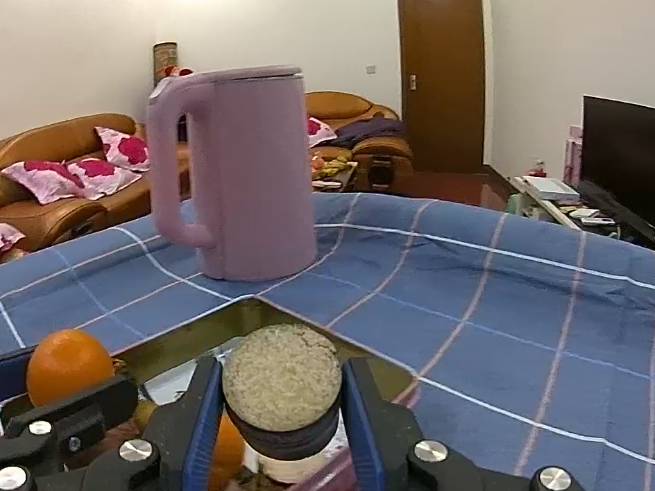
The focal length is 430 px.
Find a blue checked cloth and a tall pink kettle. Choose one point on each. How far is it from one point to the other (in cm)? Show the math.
Blue checked cloth: at (594, 356), depth: about 26.5 cm
Tall pink kettle: at (248, 124), depth: about 38.7 cm
Offset in the image plane: about 34.8 cm
Depth offset = 38.7 - 26.5 = 12.2 cm
Total distance = sqrt(offset in the image plane^2 + depth offset^2) = sqrt(34.8^2 + 12.2^2) = 36.9 cm
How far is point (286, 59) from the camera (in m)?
4.032
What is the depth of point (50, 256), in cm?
44.6
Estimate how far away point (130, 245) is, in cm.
48.1
